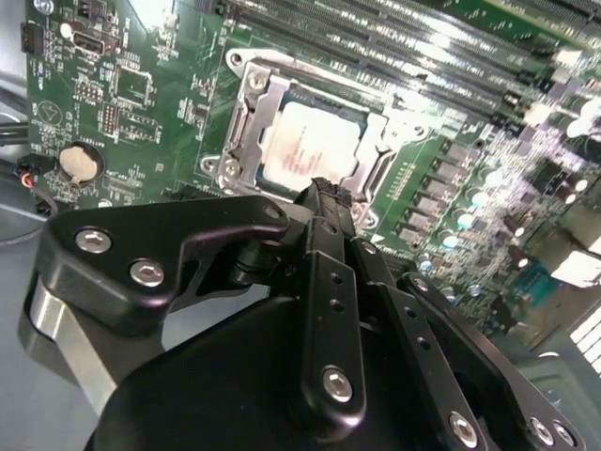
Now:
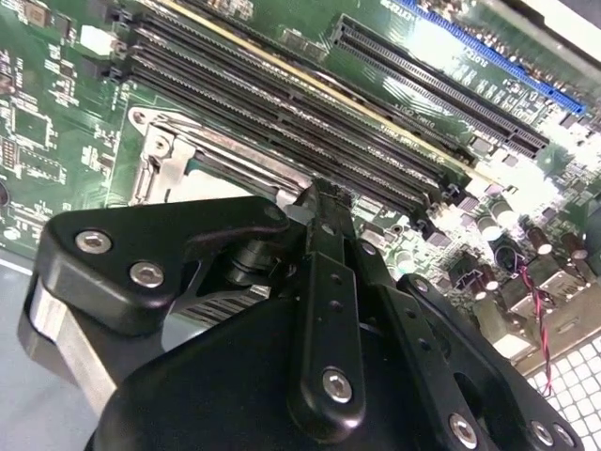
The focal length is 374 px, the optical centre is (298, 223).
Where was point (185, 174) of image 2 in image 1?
[280, 109]
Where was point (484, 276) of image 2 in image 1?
[571, 178]
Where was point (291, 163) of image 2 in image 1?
[378, 85]
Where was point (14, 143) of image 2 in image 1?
[115, 106]
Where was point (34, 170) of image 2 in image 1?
[131, 132]
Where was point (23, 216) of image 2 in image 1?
[116, 185]
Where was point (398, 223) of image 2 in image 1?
[480, 137]
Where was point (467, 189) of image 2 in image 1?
[552, 78]
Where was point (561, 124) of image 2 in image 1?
out of view
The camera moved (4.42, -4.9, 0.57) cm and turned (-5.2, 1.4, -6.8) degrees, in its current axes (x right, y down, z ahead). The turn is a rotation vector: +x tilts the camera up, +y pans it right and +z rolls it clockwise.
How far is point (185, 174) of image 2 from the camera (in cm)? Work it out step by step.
Same point in image 1: (280, 109)
Lens distortion: small
Without the rotation = (280, 109) rotated by (5.2, -1.4, 6.8) degrees = (286, 69)
Shift in y = 69 − 174 = -105 px
Pixels from centre = 69 − 223 = -154 px
Depth = (focal length × move down − pixels from centre × move ahead) ÷ shift = (374 × (-4.9) − (-154) × 0.57) ÷ (-105) = (-1832.6 − (-87.78)) ÷ (-105) = -1744.82 ÷ (-105) = 16.6 cm
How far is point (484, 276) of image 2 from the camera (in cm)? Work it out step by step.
Same point in image 1: (571, 178)
Lens distortion: small
Without the rotation = (571, 178) rotated by (5.2, -1.4, 6.8) degrees = (566, 176)
Shift in y = 176 − 276 = -100 px
Pixels from centre = 176 − 223 = -47 px
Depth = (focal length × move down − pixels from centre × move ahead) ÷ shift = (374 × (-4.9) − (-47) × 0.57) ÷ (-100) = (-1832.6 − (-26.79)) ÷ (-100) = -1805.81 ÷ (-100) = 18.1 cm
